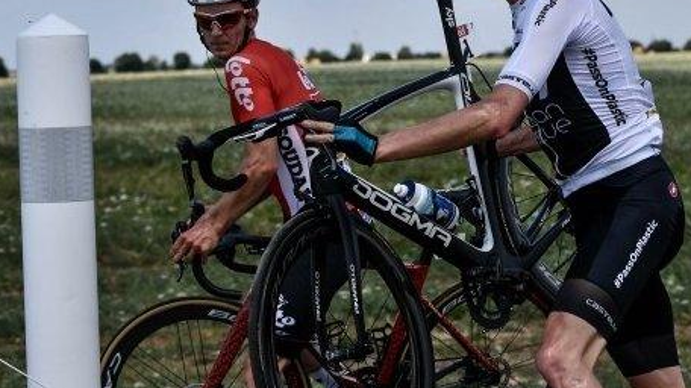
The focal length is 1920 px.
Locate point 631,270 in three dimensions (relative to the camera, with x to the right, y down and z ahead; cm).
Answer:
(98, 26, 655)

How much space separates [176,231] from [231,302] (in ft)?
1.77

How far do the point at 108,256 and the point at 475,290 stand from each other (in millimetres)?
12952

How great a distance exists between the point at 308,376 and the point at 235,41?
1355 mm

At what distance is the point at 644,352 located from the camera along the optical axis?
6994mm

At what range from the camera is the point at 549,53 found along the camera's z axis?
6.45 m

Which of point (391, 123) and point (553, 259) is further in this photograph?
point (391, 123)

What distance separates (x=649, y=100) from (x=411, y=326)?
3.85ft

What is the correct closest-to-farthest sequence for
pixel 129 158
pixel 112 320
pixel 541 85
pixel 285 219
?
pixel 541 85
pixel 285 219
pixel 112 320
pixel 129 158

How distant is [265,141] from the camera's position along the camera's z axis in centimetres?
708

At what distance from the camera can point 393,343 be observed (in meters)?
7.08

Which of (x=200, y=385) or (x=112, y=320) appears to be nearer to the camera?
(x=200, y=385)

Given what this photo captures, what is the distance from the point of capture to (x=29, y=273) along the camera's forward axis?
6492mm

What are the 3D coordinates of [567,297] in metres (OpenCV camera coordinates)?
(0.75, 0.35, 6.46)

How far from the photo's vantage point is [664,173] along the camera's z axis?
6.76m

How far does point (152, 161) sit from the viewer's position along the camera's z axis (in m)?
31.3

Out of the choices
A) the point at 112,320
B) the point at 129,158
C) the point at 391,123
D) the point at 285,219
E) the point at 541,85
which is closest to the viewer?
the point at 541,85

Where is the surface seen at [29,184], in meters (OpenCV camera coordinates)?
(-1.06, -0.03, 6.44)

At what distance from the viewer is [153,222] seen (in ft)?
73.5

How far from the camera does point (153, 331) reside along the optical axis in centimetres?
786

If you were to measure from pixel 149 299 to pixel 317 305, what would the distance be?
10.5 m

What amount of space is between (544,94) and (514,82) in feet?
1.26

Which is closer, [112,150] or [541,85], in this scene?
[541,85]
